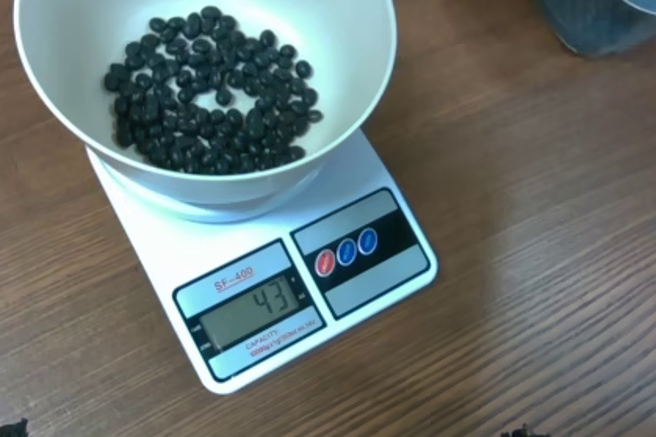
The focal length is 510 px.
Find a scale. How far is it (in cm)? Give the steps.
Location: (274, 270)
Edge pixels: (148, 278), (381, 161)
Apparent size = sqrt((381 - 148)**2 + (278 - 161)**2) = 261 px
True size ~ 15.1 cm
Depth = focal length * true size / apparent size = 510 * 15.1 / 261 = 29.5 cm
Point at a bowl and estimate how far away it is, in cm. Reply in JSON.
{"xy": [77, 27], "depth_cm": 25.5}
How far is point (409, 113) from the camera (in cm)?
34.4
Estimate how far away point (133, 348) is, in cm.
28.1
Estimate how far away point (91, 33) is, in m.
0.265
